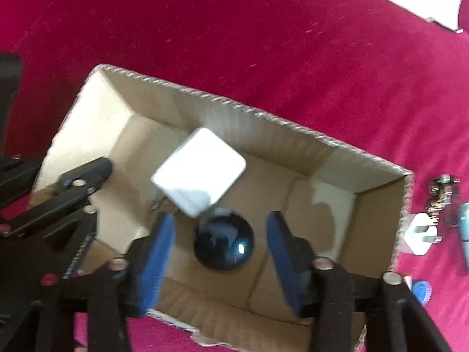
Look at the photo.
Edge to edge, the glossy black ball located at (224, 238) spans 3.3 cm.
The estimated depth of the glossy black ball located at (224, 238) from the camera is 12.5 cm.
